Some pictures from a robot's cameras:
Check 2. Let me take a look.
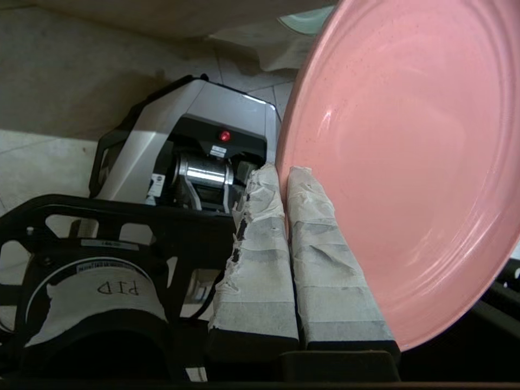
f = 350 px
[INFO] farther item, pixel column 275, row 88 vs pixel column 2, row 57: pixel column 275, row 88
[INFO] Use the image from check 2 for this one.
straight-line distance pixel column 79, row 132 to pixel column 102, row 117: 7.8 cm
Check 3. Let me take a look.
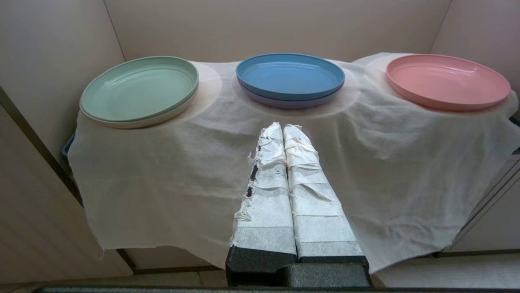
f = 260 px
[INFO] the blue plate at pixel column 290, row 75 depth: 51.5 cm
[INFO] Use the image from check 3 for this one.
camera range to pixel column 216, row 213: 44.1 cm
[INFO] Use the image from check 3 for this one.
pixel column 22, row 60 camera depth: 36.0 cm
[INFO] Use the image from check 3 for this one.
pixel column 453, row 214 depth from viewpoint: 50.6 cm
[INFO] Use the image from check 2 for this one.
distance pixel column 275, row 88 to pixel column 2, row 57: 79.6 cm
